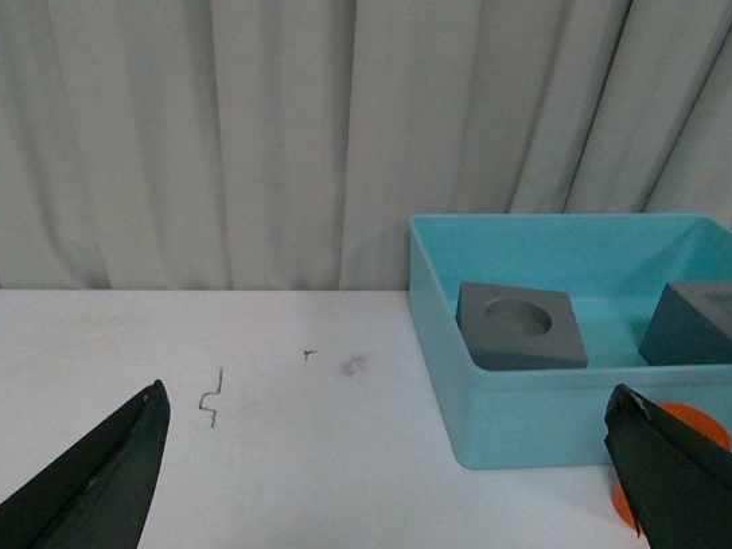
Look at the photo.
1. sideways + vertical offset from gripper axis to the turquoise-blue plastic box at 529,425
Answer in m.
right: 0.130 m / down: 0.204 m
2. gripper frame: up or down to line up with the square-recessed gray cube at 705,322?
down
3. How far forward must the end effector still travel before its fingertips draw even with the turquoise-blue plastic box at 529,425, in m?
0.190 m
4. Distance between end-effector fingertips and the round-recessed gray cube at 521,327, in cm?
35.9 cm
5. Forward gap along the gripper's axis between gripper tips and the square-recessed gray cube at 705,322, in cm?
27.4 cm
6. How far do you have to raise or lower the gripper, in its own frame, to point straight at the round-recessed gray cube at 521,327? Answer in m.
down: 0.181 m
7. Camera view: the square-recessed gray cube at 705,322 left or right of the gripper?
right
